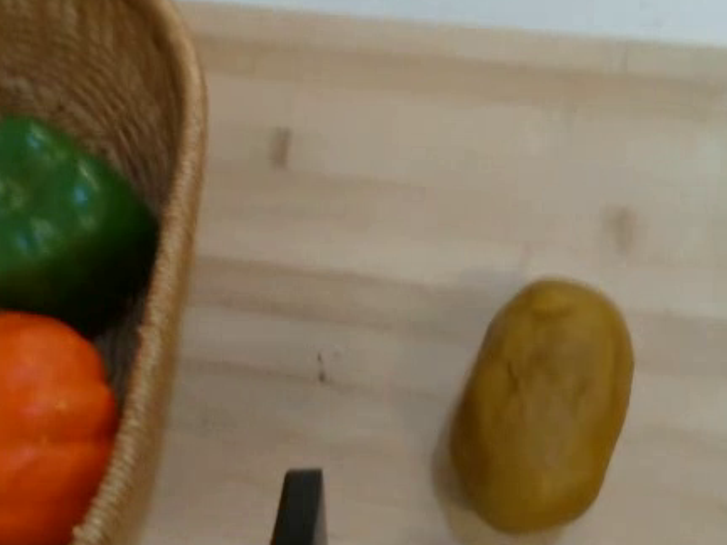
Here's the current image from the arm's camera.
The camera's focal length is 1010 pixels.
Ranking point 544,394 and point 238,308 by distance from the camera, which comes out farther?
point 238,308
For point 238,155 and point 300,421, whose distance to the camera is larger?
point 238,155
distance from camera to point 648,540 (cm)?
36.8
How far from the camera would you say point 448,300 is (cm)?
42.0
